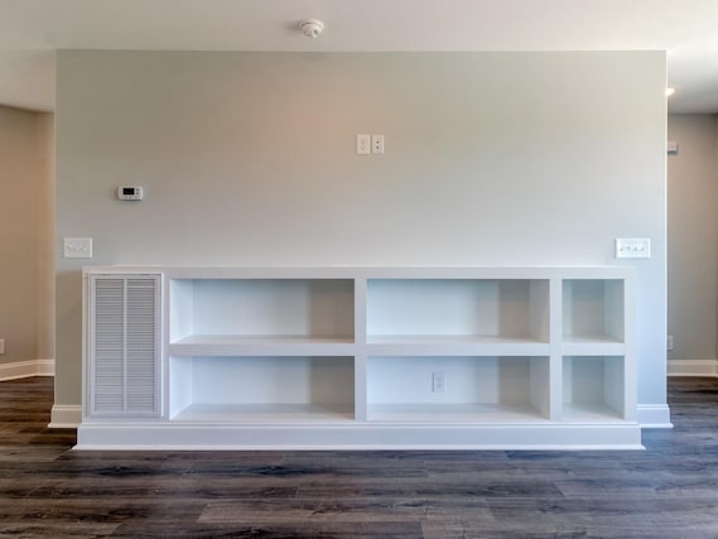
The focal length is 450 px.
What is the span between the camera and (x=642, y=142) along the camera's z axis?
2830 millimetres

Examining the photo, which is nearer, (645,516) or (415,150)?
(645,516)

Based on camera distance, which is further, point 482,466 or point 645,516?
point 482,466

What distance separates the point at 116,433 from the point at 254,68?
2.34 meters

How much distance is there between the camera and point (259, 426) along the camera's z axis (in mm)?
2615

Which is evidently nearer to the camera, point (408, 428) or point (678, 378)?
point (408, 428)

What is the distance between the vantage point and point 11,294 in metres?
4.14

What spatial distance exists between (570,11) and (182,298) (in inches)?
106

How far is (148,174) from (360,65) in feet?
4.91

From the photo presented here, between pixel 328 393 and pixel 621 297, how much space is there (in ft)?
6.12

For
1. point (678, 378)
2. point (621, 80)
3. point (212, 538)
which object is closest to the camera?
point (212, 538)

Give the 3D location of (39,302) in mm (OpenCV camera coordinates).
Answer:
(-3010, 310, 4284)

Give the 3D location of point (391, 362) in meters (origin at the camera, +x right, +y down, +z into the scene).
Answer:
(0.21, 0.60, 2.88)

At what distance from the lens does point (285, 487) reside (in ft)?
7.06

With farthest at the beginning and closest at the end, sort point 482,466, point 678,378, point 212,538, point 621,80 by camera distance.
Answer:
point 678,378 → point 621,80 → point 482,466 → point 212,538

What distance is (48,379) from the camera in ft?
13.6

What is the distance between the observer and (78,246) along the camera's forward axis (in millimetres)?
2852

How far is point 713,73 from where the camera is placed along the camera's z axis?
3180 millimetres

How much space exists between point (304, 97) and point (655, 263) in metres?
2.46

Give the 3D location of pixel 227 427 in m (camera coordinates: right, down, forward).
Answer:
(-0.76, 0.91, 2.62)

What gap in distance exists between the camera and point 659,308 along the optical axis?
2885mm

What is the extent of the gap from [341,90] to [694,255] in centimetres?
356

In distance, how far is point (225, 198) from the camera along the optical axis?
2.84 metres
